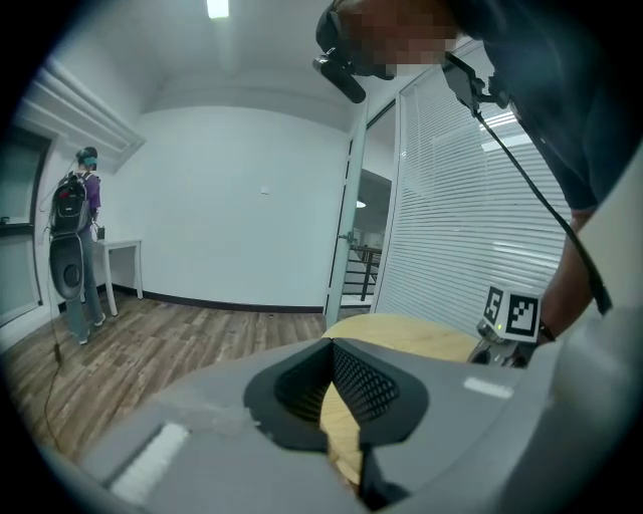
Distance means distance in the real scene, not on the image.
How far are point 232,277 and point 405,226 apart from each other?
1740 millimetres

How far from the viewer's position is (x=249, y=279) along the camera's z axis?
5.334 feet

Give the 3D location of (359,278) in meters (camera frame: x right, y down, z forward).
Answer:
(0.562, 0.335, 2.369)

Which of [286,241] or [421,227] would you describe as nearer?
[421,227]

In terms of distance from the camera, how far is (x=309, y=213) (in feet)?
5.65

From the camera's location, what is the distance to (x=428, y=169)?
0.69m

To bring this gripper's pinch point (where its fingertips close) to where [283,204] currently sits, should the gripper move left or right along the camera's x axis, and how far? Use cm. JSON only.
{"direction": "left", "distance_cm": 45.7}

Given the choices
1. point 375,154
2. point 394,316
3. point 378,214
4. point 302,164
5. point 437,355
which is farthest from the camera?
point 378,214

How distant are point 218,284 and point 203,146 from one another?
1.61m

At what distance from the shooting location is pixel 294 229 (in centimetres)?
170.0

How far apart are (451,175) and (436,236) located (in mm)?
327

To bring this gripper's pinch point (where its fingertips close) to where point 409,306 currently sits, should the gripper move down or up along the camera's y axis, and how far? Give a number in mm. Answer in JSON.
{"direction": "down", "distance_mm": 227}

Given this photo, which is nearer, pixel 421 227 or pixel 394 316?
pixel 394 316

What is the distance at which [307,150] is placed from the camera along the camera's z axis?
5.208 ft

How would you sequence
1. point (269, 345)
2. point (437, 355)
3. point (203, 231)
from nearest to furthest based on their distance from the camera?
point (437, 355)
point (269, 345)
point (203, 231)

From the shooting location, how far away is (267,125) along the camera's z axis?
139.3cm

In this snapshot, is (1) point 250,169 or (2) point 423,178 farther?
(1) point 250,169

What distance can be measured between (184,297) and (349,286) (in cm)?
226.7

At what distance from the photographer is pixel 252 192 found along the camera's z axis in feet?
4.89

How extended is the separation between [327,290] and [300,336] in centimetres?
70.5

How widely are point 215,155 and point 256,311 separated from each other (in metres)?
1.89

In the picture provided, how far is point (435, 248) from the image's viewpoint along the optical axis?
664mm

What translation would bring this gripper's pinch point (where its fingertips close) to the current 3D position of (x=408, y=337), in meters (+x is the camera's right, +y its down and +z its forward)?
(0.254, 0.196, 0.293)

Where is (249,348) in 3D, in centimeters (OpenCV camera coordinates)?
(-62.4, 76.9, 108.8)

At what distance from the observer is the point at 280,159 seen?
4.973ft

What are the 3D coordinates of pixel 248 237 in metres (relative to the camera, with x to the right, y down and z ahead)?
(-0.825, -0.222, 1.554)

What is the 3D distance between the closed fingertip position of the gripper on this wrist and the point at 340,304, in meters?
0.99
